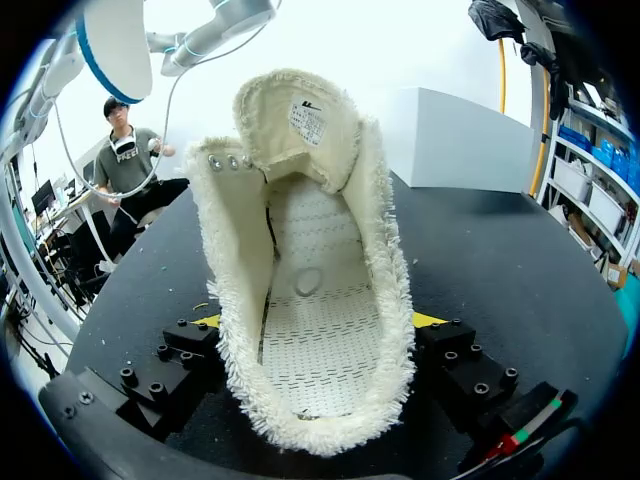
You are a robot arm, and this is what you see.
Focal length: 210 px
- depth of pixel [240, 106]: 100 millimetres
- d(pixel [317, 176], pixel [290, 151]): 29 millimetres
- estimated depth of pixel [317, 176]: 159 millimetres
- line length the shoe at pixel [311, 301] to pixel [246, 91]: 129 millimetres
- estimated depth of the shoe at pixel [311, 301]: 119 millimetres
- closer: pixel [386, 121] or pixel [290, 151]: Pixel [290, 151]
